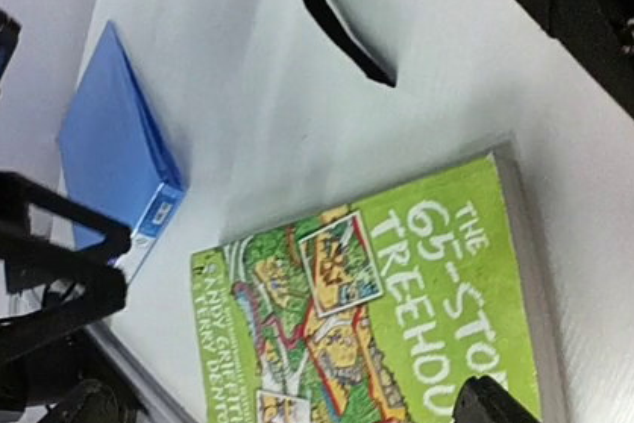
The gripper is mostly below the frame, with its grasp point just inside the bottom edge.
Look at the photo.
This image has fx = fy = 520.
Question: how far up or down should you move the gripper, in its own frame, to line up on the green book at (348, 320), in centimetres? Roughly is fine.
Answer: down: 8 cm

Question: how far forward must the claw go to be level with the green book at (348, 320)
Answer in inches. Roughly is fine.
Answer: 4 in

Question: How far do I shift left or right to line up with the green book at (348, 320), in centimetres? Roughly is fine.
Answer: right: 2 cm

